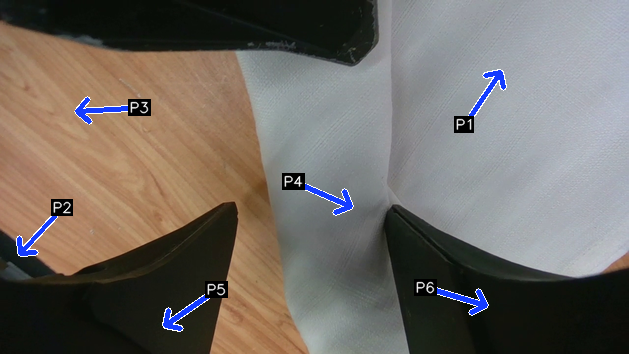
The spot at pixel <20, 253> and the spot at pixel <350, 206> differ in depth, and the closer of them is the spot at pixel <350, 206>.
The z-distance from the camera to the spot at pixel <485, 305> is 6.3 centimetres.
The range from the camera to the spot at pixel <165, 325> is 8.1 centimetres.
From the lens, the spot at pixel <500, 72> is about 13.9 centimetres away.
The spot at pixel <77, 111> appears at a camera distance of 15.5 centimetres.
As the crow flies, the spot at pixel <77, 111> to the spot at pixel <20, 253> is 10.2 centimetres.
